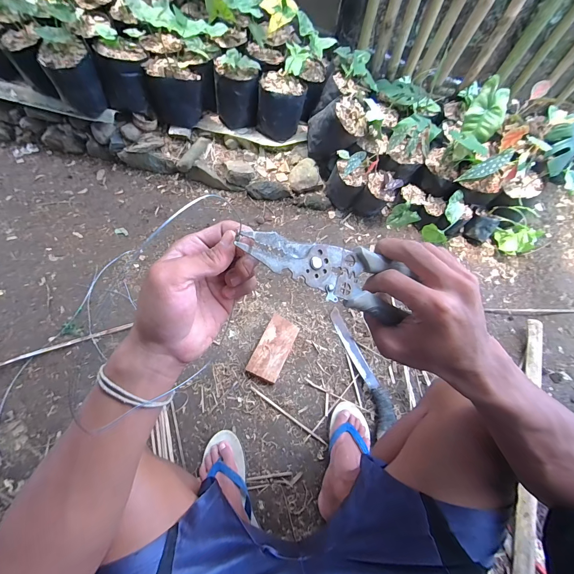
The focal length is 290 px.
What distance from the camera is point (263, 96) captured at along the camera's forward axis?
1011 millimetres

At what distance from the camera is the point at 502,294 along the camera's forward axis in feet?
3.335

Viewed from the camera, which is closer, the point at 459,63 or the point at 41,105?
the point at 41,105

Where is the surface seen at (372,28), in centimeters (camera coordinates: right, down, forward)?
(33.6, -101.2, 113.5)

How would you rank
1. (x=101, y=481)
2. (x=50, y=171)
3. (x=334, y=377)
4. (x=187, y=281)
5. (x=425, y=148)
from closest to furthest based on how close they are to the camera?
1. (x=187, y=281)
2. (x=101, y=481)
3. (x=334, y=377)
4. (x=425, y=148)
5. (x=50, y=171)

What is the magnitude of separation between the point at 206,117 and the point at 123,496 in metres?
1.214

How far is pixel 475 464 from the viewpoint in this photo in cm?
33.7

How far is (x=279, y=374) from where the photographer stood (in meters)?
0.797

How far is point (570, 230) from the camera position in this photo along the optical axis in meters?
1.100

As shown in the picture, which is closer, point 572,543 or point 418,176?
point 572,543

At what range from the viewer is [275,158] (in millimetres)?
1122

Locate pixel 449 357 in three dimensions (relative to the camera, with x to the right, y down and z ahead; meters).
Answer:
(0.137, 0.059, 0.245)

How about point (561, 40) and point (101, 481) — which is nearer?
point (101, 481)

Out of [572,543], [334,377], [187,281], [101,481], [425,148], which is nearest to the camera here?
[187,281]

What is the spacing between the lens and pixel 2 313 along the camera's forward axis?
84.2cm

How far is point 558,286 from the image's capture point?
991 millimetres

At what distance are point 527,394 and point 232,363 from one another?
26.06 inches

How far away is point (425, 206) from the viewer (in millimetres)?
1079

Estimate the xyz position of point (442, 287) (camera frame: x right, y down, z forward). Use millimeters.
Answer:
(126, 1, 235)

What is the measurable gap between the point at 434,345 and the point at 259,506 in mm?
648

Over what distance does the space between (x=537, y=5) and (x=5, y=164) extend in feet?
6.705

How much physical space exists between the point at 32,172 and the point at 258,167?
35.07 inches

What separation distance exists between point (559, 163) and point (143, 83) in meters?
1.529
